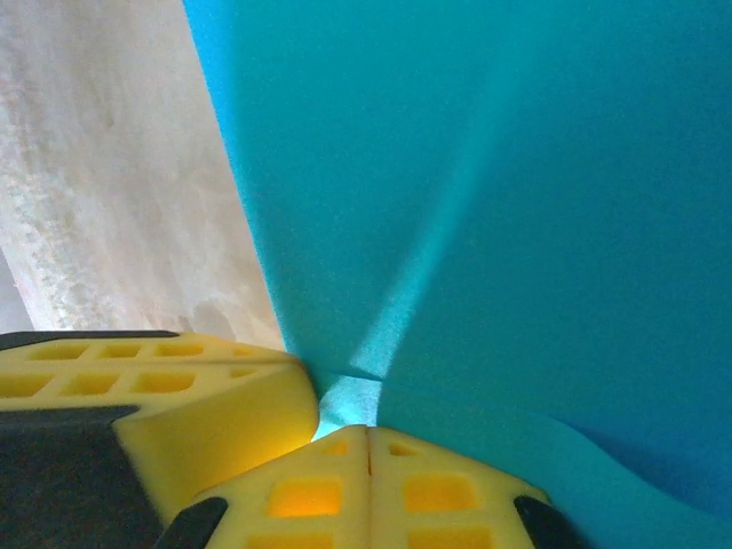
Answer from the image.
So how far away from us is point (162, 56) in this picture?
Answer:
0.105 metres.
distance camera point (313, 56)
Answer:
0.071 metres.
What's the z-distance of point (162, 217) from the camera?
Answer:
0.136 metres.
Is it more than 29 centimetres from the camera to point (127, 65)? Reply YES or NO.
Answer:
NO.
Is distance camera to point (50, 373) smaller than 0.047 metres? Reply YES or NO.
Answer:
NO.
